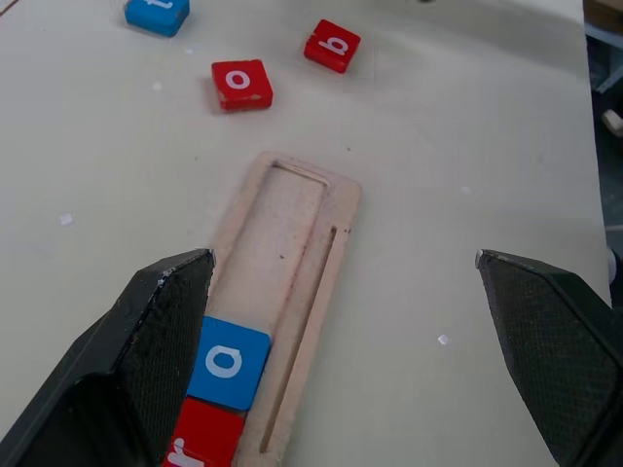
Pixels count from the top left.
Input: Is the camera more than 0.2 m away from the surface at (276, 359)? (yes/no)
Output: No
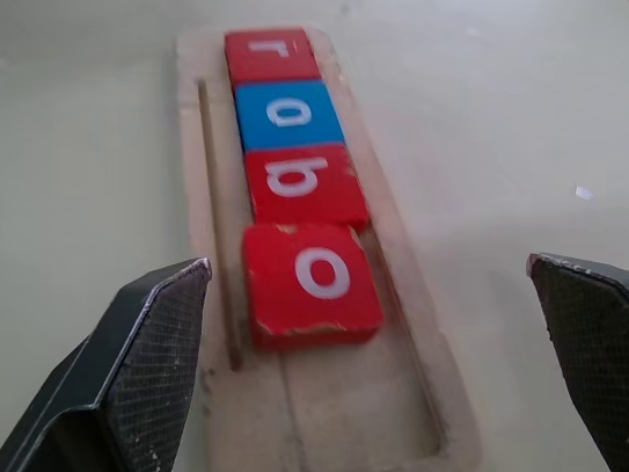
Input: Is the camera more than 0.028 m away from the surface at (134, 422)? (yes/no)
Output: Yes
